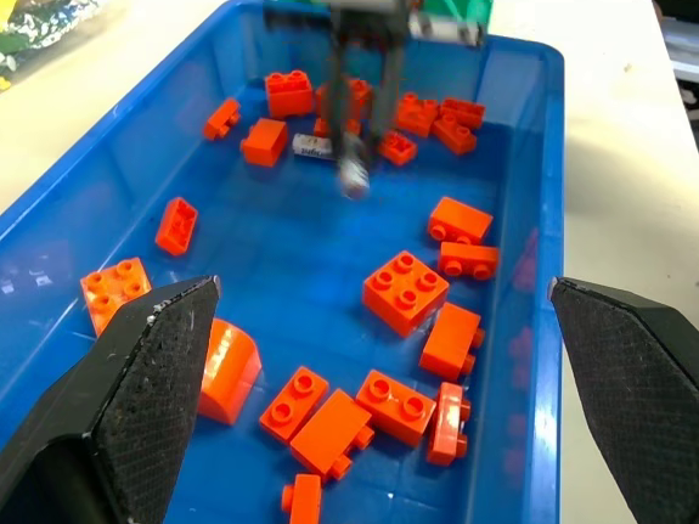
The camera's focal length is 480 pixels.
Answer this for the image: pixel <302, 262> closer to the camera than pixel <277, 179>?
yes

How far off is pixel <162, 84> from whoever took this picture? (in centimeters) Round it.
27

Please estimate how far pixel <75, 13> lies from pixel <277, 179>. (in centimeters) Round it.
28

How much more remote from the camera is pixel <75, 13> than pixel <615, 210>? (in centimeters) Round it.
10

